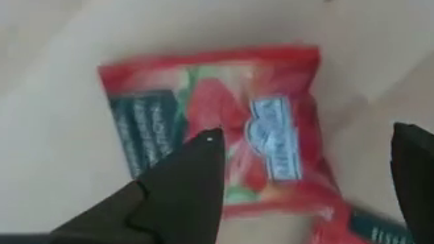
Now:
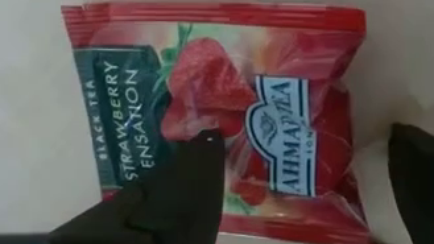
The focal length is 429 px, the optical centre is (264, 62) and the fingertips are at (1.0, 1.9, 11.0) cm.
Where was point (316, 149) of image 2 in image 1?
[298, 145]
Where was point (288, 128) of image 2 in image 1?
[276, 133]
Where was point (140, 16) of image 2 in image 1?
[157, 67]
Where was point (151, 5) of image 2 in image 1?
[164, 59]
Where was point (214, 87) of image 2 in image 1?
[219, 113]
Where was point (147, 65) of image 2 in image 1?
[167, 103]
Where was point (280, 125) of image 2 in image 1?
[270, 132]
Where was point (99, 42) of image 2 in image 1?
[129, 90]
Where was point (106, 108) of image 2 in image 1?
[137, 139]
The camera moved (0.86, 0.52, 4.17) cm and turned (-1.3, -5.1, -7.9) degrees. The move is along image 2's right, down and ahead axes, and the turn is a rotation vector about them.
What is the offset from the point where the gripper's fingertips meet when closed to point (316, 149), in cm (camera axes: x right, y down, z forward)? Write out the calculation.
Same point in image 1: (298, 145)
Lens distortion: small
With the camera's turn undone = (298, 145) rotated by (1.3, 5.1, 7.9) degrees = (325, 142)
Parallax in x = 325 − 316 = 9 px, too small to triangulate
Depth by eye ≈ 10.0 cm
Right of the camera = (x − centre x) × depth ÷ focal length = (316 − 264) × 10.0 ÷ 429 = 1.2 cm
Down from the camera = (y − centre y) × depth ÷ focal length = (149 − 62) × 10.0 ÷ 429 = 2.0 cm
Offset = (right, down, depth) − fingertips = (1.2, 2.0, 10.0) − (1.0, 1.9, 11.0) = (0.2, 0.1, -1.0) cm
Is that point where the fingertips would close? yes
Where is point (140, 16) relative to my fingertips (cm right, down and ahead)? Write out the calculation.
Same point in image 1: (157, 67)
Lens distortion: small
With the camera's turn undone = (157, 67) rotated by (1.3, 5.1, 7.9) degrees = (198, 45)
Parallax in x = 198 − 140 = 58 px
Pixels from centre = 198 − 264 = -66 px
Depth = (focal length × move right − pixels from centre × move ahead) ÷ parallax = (429 × 0.86 − (-66) × 4.17) ÷ 58 = (368.94 − (-275.22)) ÷ 58 = 644.16 ÷ 58 = 11.1 cm
Right of the camera = (x − centre x) × depth ÷ focal length = (140 − 264) × 11.1 ÷ 429 = -3.2 cm
Down from the camera = (y − centre y) × depth ÷ focal length = (16 − 62) × 11.1 ÷ 429 = -1.2 cm
Offset = (right, down, depth) − fingertips = (-3.2, -1.2, 11.1) − (1.0, 1.9, 11.0) = (-4.2, -3.1, 0.1) cm
Is that point where the fingertips would close? no
